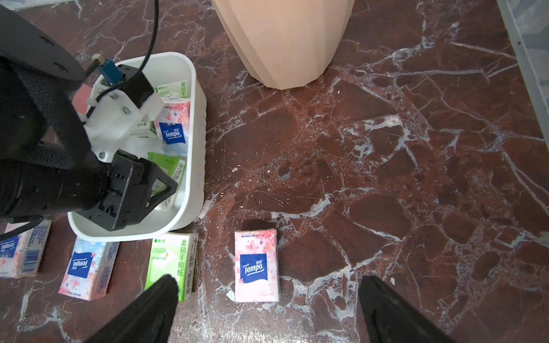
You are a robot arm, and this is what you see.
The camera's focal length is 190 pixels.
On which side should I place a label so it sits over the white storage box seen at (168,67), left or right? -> left
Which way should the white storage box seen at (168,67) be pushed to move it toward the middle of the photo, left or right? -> right
